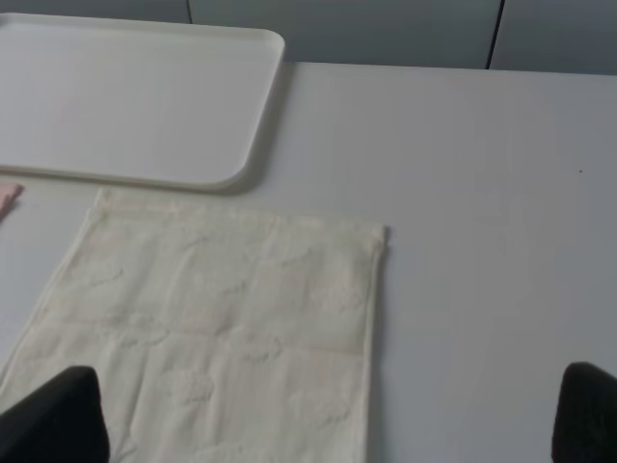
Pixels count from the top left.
Operator: From where this photo was taken, how far away is the cream-white towel seen at (223, 329)?
Robot: 42.8 cm
Operator: Work out how far the tray seen at (146, 96) is from the camera's viewpoint.
Robot: 62.1 cm
Operator: ok so the surface at (258, 341) and the surface at (36, 222), which one is further away from the camera in this shot
Robot: The surface at (36, 222)
Operator: Is the surface at (51, 393) nearer than 5 cm to the camera or not? True or false?
Robot: False
Operator: What's the 3D distance the tray seen at (146, 96) to the surface at (36, 222)?
Robot: 19.0 cm
Operator: Estimate depth: the surface at (46, 297).
Robot: 44.9 cm
Operator: what's the real distance the cream-white towel seen at (223, 329) to the surface at (154, 303)
Robot: 5.9 cm
